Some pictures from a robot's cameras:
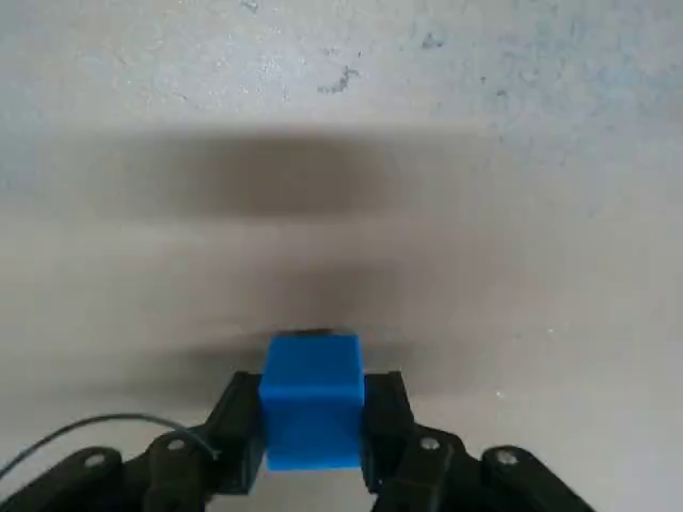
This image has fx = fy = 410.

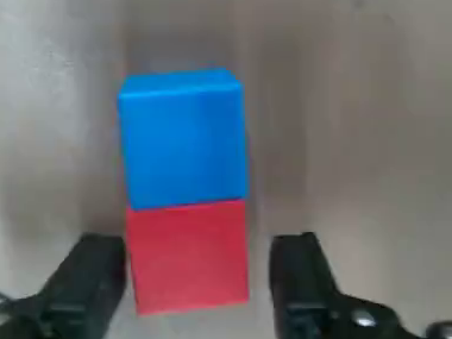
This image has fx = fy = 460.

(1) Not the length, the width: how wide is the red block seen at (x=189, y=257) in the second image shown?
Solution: approx. 35 mm
